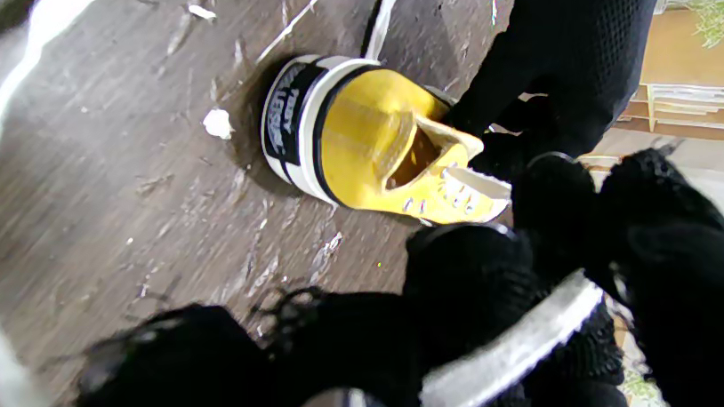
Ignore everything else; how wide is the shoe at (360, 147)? About 63 mm, judging by the image.
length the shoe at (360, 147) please Around 100 mm long.
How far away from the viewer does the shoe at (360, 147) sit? 212 mm or so.
